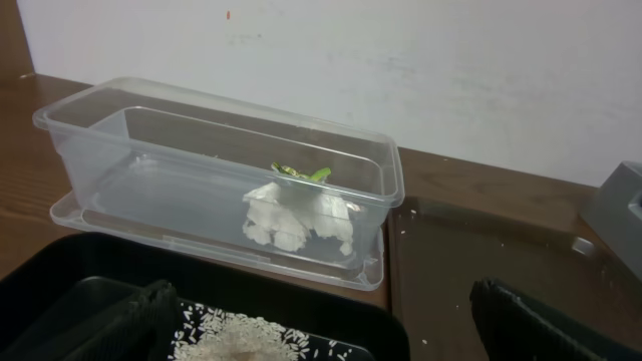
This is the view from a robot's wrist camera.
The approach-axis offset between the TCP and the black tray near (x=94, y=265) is 13.3 centimetres.
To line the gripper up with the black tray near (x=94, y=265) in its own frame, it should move 18.5 centimetres to the left and 10.4 centimetres down.
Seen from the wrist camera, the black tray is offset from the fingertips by 18.5 centimetres to the left.
